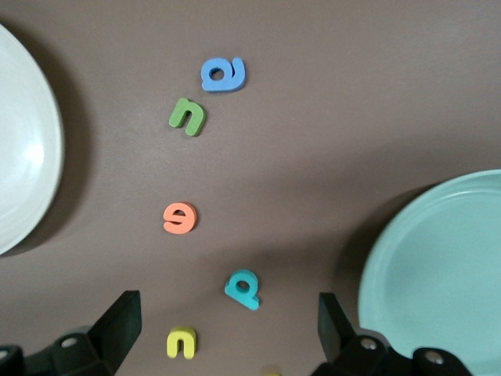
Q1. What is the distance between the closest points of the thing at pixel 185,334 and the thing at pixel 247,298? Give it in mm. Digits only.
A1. 45

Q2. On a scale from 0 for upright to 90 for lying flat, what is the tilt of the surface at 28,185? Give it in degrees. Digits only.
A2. 76

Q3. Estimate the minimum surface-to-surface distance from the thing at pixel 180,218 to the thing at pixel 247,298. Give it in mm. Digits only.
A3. 50

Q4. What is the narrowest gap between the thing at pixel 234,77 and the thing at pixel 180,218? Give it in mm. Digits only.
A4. 88

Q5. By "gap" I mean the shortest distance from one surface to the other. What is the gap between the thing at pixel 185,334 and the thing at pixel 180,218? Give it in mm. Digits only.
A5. 83

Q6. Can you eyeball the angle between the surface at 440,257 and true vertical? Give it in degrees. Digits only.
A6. 86

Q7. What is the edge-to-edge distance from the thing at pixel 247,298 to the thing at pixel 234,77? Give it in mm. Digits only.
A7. 142

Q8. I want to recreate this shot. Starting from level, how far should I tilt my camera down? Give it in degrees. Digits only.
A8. 84

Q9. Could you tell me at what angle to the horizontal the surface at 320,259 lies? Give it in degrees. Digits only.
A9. 0

